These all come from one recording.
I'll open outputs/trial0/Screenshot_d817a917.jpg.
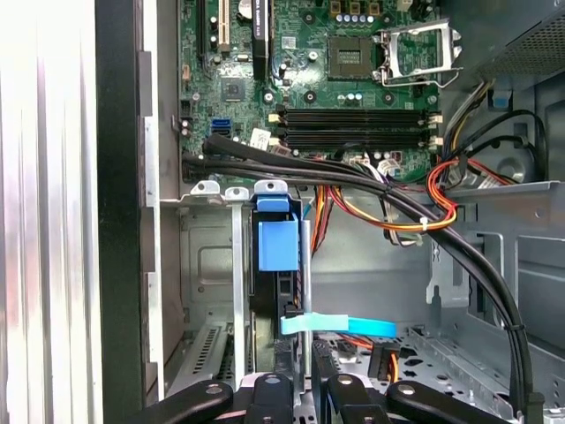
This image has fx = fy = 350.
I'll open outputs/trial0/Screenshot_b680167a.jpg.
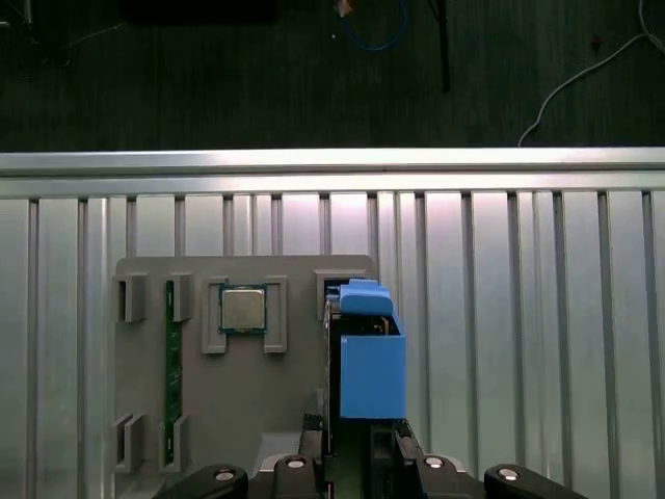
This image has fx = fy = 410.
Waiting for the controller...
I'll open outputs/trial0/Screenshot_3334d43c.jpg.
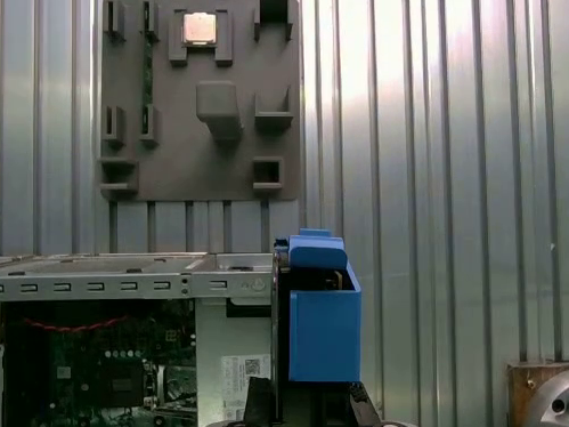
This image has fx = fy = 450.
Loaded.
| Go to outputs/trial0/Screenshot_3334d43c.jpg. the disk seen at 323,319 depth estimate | 12.6 cm |
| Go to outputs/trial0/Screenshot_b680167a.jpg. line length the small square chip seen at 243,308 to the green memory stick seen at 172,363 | 6.6 cm |
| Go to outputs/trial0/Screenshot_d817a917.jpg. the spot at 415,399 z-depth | 10.2 cm |
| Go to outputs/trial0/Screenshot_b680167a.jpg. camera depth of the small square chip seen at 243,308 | 31.3 cm |
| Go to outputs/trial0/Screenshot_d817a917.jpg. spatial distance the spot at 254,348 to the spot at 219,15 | 28.3 cm |
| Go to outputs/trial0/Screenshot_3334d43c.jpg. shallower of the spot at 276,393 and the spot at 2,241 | The spot at 276,393 |
